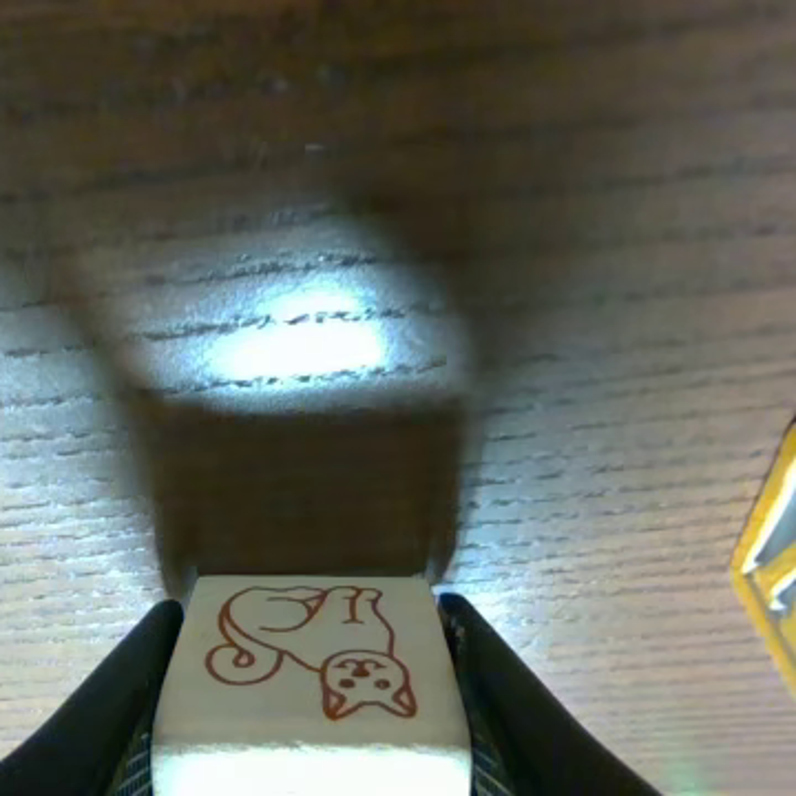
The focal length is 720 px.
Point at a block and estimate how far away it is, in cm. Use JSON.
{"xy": [308, 699], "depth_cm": 7.3}
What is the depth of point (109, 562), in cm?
9.3
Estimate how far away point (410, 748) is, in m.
0.07
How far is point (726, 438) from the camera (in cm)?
8.0
